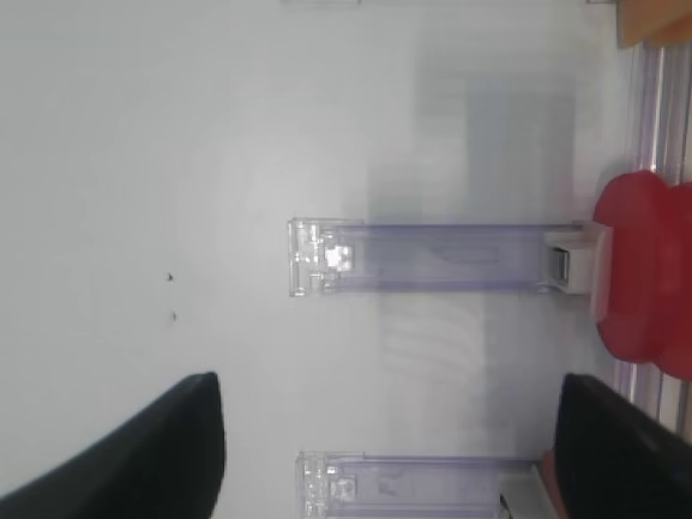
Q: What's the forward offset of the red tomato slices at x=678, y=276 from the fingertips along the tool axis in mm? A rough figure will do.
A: 92
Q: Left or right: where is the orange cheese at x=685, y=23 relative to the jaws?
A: right
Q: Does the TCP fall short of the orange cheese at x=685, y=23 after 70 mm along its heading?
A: yes
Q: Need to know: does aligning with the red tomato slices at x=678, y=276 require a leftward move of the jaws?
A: no
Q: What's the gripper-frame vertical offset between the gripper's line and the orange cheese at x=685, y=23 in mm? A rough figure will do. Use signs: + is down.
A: -72
